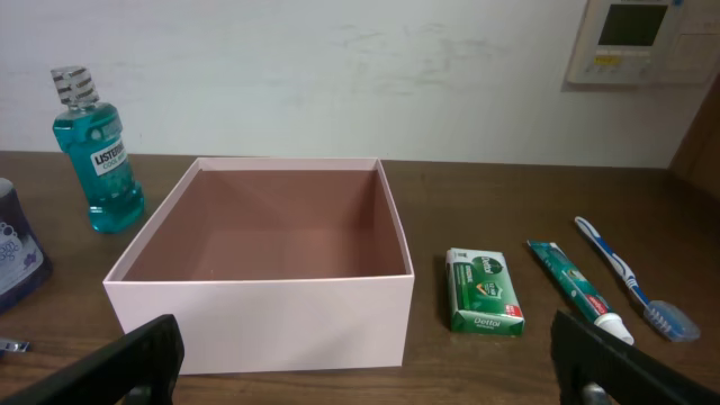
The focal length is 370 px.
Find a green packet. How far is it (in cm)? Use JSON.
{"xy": [486, 314], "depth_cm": 29.5}
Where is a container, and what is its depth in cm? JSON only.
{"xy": [266, 257], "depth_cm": 39.0}
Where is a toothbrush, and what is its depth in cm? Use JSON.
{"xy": [666, 316], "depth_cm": 31.3}
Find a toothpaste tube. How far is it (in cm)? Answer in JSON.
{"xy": [578, 288], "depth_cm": 33.4}
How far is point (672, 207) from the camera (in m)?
0.515
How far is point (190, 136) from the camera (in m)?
0.611
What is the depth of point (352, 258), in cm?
39.2
